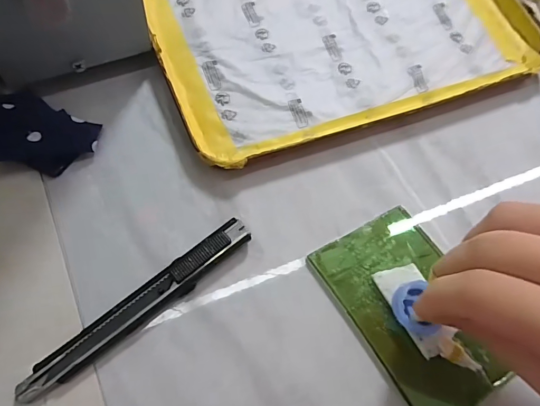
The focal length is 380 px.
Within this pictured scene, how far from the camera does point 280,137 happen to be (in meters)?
0.238

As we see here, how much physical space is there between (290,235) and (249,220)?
0.024m

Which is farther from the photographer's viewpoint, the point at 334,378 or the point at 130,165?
the point at 130,165

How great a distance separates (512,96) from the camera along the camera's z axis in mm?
278

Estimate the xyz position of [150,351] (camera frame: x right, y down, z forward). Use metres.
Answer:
(-0.060, 0.075, 0.182)

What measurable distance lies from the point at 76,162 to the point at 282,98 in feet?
0.434

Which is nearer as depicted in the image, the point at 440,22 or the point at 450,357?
the point at 450,357

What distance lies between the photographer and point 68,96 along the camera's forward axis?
0.228 m

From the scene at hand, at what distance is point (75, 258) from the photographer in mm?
196

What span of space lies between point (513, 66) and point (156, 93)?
0.238 m

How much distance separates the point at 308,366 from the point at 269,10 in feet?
0.762

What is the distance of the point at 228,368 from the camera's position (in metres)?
0.184

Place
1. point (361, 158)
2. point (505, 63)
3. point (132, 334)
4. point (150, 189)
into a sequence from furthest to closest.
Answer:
point (505, 63)
point (361, 158)
point (150, 189)
point (132, 334)

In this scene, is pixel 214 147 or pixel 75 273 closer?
pixel 75 273

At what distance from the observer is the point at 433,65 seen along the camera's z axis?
0.891ft

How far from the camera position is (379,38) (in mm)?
277

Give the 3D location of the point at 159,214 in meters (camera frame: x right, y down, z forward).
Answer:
(-0.063, 0.007, 0.211)

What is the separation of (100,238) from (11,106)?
0.095 meters

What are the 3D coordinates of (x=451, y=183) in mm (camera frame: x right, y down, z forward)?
(108, -11, 245)

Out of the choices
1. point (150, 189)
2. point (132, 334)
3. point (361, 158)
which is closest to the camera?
point (132, 334)

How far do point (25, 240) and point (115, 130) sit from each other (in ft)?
0.267

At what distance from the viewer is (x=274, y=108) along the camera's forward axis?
247 mm

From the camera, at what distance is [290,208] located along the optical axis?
8.76 inches
